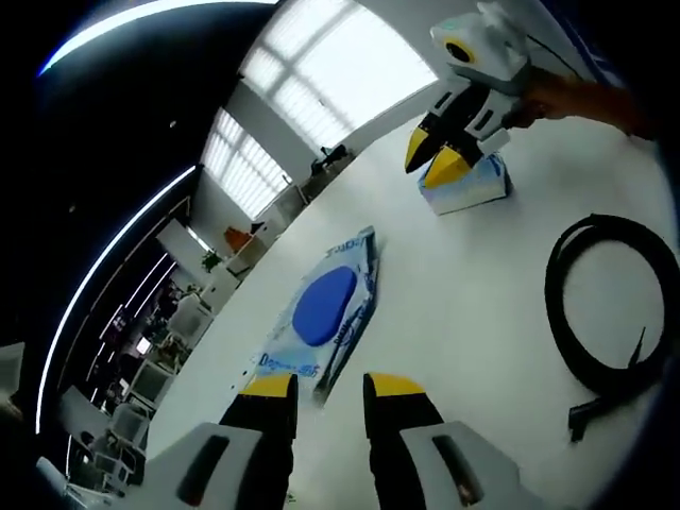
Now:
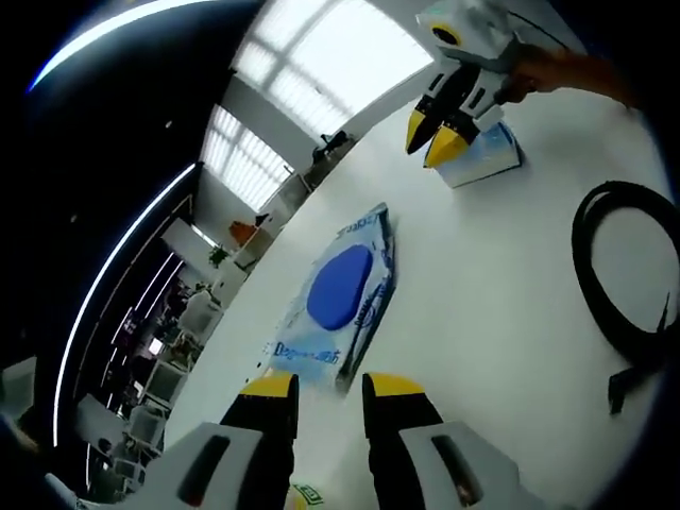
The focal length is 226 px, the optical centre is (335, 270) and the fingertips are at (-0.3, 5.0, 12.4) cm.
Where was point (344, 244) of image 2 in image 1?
[331, 264]
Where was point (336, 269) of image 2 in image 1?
[321, 288]
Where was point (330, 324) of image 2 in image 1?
[313, 340]
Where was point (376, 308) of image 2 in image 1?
[355, 329]
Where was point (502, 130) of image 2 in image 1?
[491, 160]
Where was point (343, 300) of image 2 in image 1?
[326, 318]
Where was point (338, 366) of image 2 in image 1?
[316, 380]
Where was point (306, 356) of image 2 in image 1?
[289, 368]
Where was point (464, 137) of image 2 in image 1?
[467, 160]
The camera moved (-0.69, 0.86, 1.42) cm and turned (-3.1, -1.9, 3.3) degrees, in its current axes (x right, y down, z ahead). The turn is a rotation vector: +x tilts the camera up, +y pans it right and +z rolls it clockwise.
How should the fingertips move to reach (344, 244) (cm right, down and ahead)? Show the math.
In image 1: (331, 264)
Lens distortion: small
Corrected for the turn = (331, 264) rotated by (3.1, 1.9, -3.3) degrees = (338, 252)
Disparity in y = 252 - 244 = 8 px, too small to triangulate
Depth by eye ≈ 30.4 cm
Right of the camera = (x - centre x) · depth / focal length = (344 - 335) · 30.4 / 226 = 1.2 cm
Down from the camera = (y - centre y) · depth / focal length = (244 - 270) · 30.4 / 226 = -3.5 cm
Offset = (right, down, depth) - fingertips = (1.2, -3.5, 30.4) - (-0.3, 5.0, 12.4) = (1.5, -8.5, 18.0) cm
Between the fingers? no
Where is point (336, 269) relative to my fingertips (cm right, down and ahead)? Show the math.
In image 1: (321, 288)
Lens distortion: small
Corrected for the turn = (321, 288) rotated by (3.1, 1.9, -3.3) degrees = (329, 276)
Disparity in x = 329 - 336 = -7 px, too small to triangulate
Depth by eye ≈ 27.5 cm
Right of the camera = (x - centre x) · depth / focal length = (336 - 335) · 27.5 / 226 = 0.1 cm
Down from the camera = (y - centre y) · depth / focal length = (269 - 270) · 27.5 / 226 = -0.1 cm
Offset = (right, down, depth) - fingertips = (0.1, -0.1, 27.5) - (-0.3, 5.0, 12.4) = (0.4, -5.1, 15.1) cm
Between the fingers? no
